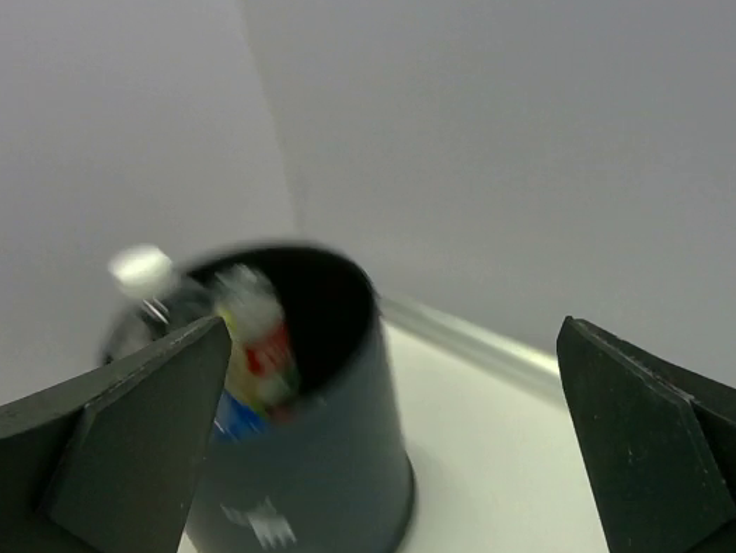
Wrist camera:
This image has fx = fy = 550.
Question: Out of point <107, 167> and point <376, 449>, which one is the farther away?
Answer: Point <107, 167>

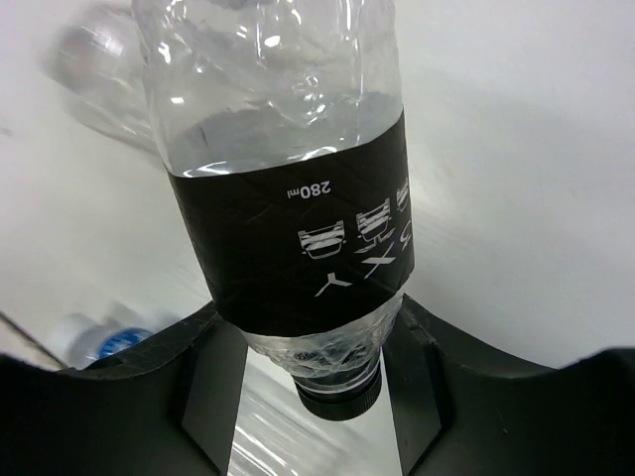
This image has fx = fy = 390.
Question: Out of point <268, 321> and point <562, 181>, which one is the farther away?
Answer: Point <562, 181>

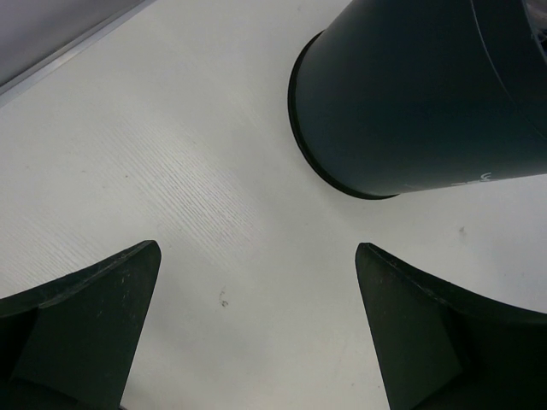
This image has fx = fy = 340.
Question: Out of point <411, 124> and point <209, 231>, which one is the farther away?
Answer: Point <209, 231>

